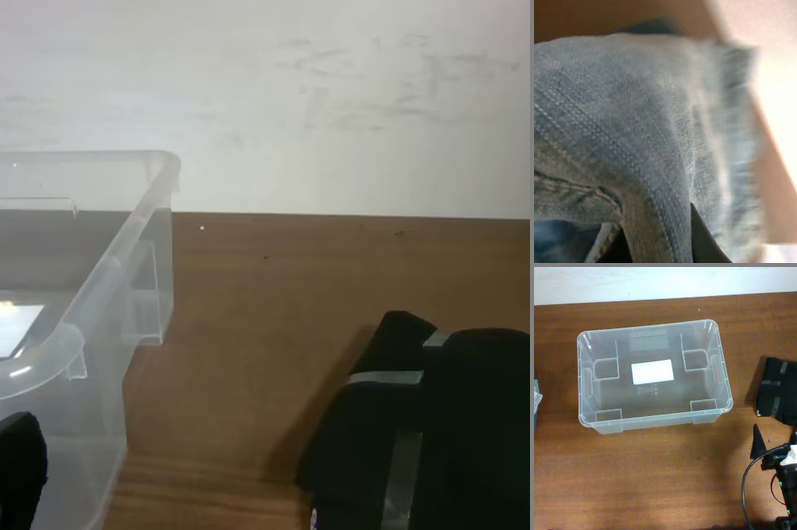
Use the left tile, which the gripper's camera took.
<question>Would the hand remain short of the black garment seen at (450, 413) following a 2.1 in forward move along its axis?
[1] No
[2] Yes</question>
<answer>2</answer>
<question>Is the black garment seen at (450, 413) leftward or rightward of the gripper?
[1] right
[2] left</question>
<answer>1</answer>
